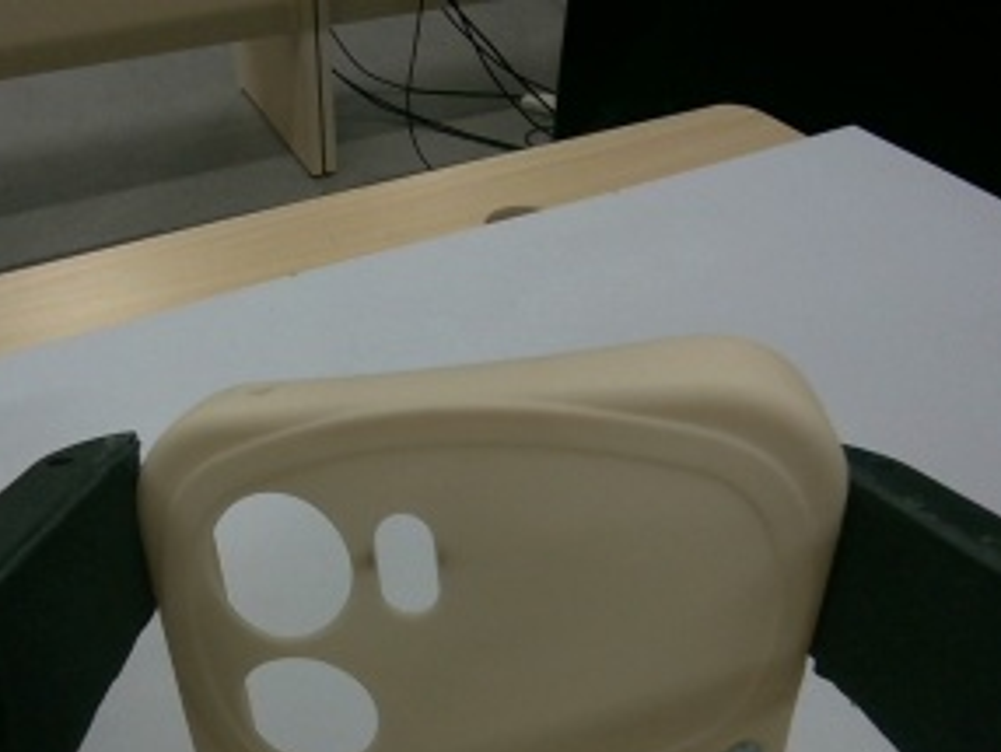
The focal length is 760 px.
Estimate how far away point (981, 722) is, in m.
0.062
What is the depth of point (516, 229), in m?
0.419
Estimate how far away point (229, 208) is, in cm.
168.5
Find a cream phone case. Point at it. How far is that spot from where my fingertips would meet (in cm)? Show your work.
Where the fingertips would meet: at (459, 471), depth ~ 11.4 cm
Cream phone case: at (547, 690), depth ~ 8.4 cm
Ahead = object depth - fingertip depth = 8.4 - 11.4 = -3.0 cm
Right of the fingertips ~ 0.7 cm
Down from the fingertips ~ 2.3 cm
Straight-line distance = sqrt(ahead**2 + right**2 + down**2) = sqrt((-3.0)**2 + 0.7**2 + 2.3**2) = 3.8 cm
